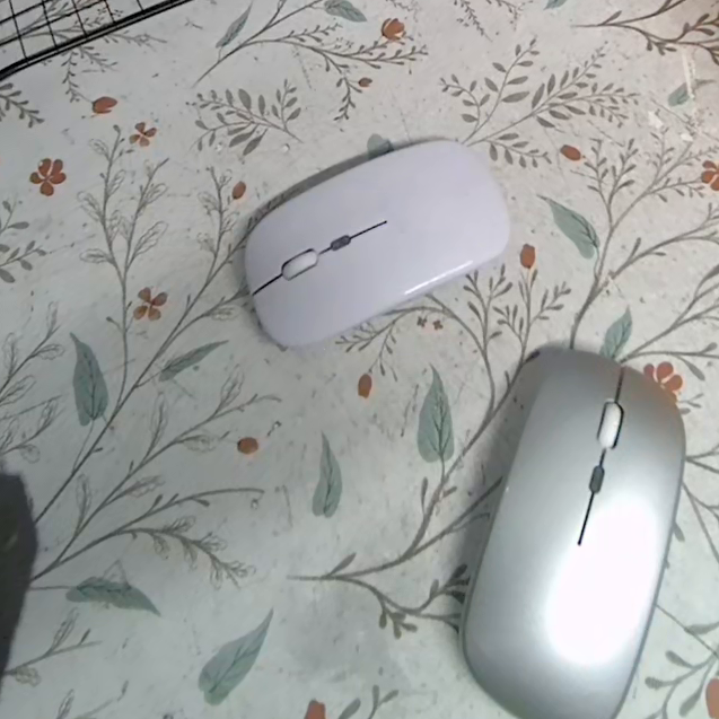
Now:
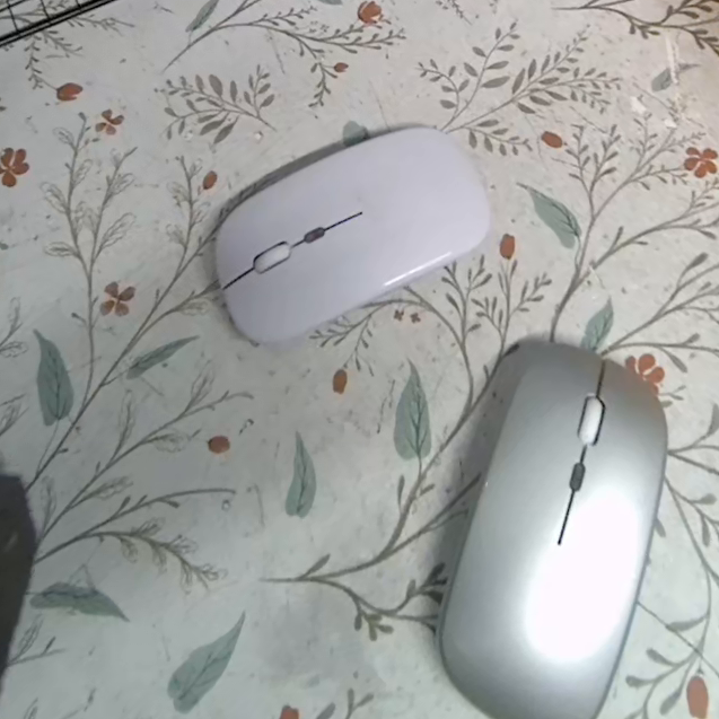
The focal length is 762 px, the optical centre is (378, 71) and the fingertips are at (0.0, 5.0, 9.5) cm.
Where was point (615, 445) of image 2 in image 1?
[633, 449]
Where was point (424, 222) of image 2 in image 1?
[447, 232]
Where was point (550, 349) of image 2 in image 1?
[569, 356]
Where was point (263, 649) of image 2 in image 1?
[291, 645]
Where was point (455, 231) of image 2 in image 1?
[476, 241]
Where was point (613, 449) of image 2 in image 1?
[631, 453]
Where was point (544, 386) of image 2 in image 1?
[564, 392]
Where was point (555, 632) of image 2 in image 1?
[575, 632]
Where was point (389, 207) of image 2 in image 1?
[413, 216]
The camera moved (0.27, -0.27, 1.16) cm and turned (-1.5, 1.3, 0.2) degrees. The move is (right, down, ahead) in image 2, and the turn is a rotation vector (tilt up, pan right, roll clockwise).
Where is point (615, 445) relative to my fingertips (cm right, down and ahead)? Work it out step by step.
Match in image 1: (633, 449)
Lens distortion: small
Corrected for the turn = (633, 449) rotated by (1.5, -1.3, -0.2) degrees = (612, 421)
Parallax in y = 421 − 445 = -24 px
Pixels from centre = 421 − 71 = 350 px
Depth = (focal length × move down − pixels from centre × move ahead) / parallax = (762 × (-0.27) − 350 × 1.16) / (-24) = (-205.74 − 406) / (-24) = -611.74 / (-24) = 25.5 cm
Right of the camera ≈ 7.9 cm
Down from the camera ≈ 11.7 cm
Offset = (right, down, depth) − fingertips = (7.9, 11.7, 25.5) − (0.0, 5.0, 9.5) = (7.9, 6.7, 16.0) cm
Is that point where the fingertips would close? no
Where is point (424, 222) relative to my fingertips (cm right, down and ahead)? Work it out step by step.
Match in image 1: (447, 232)
Lens distortion: small, but non-square pixels can throw off triangulation
Depth ≈ 29.6 cm
Right of the camera ≈ 1.8 cm
Down from the camera ≈ 5.5 cm
Offset = (right, down, depth) − fingertips = (1.8, 5.5, 29.6) − (0.0, 5.0, 9.5) = (1.8, 0.5, 20.1) cm
Is that point where the fingertips would close? no
